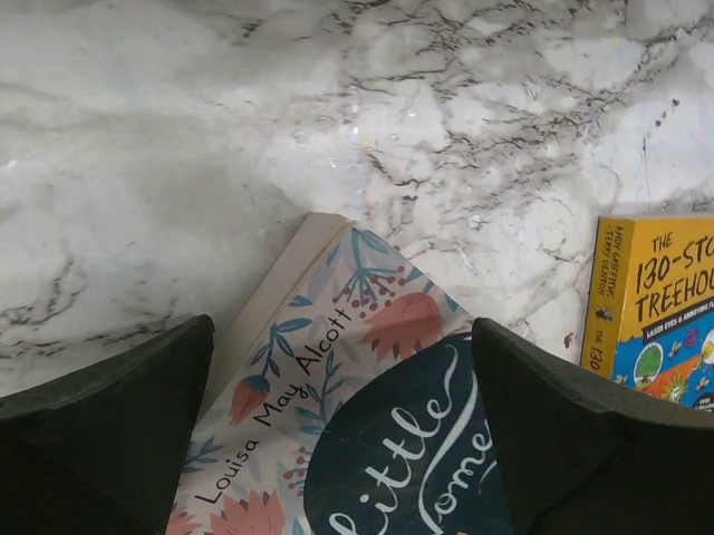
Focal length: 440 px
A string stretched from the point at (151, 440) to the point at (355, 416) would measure 2.7 inches.
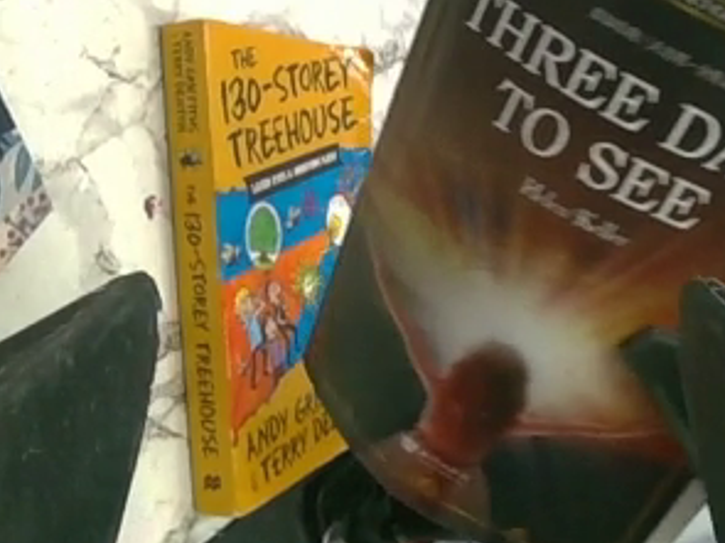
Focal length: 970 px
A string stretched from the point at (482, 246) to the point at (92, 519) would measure 6.9 inches.
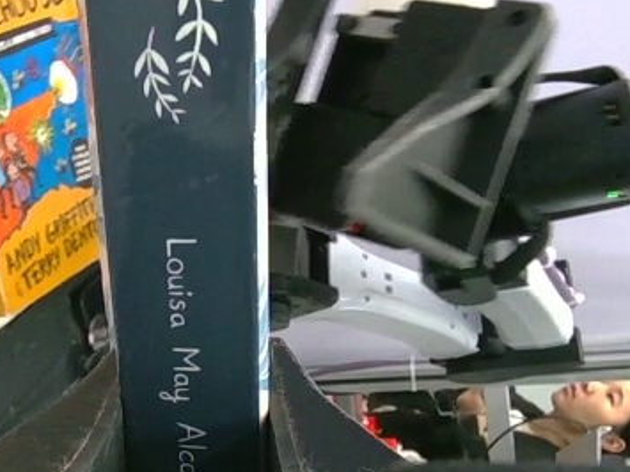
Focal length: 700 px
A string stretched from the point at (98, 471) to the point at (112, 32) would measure 2.1 inches.
